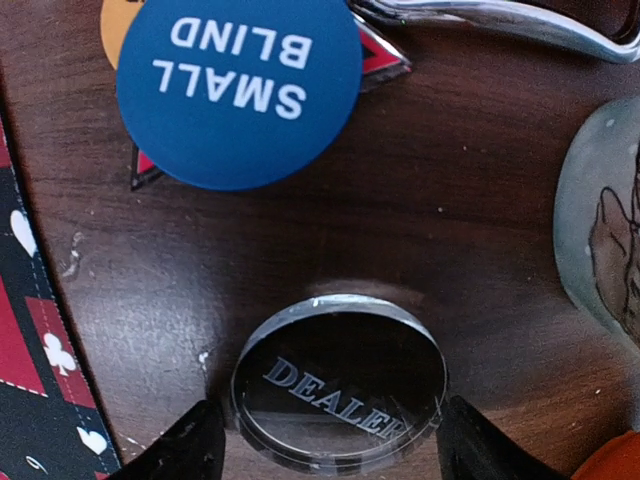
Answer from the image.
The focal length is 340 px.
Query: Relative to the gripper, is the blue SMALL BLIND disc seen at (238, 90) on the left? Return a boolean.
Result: True
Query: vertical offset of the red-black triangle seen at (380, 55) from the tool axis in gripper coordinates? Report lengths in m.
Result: 0.096 meters up
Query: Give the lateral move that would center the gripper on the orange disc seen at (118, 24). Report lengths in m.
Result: 0.047 meters to the left
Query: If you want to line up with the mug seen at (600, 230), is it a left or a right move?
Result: Right
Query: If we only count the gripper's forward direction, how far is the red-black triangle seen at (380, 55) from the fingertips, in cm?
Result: ~0.8 centimeters
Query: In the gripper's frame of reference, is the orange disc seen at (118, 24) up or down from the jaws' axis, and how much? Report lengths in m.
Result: 0.108 meters up
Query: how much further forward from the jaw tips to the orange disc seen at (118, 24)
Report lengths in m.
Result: ~0.006 meters
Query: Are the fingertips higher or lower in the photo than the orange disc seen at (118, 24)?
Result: Lower
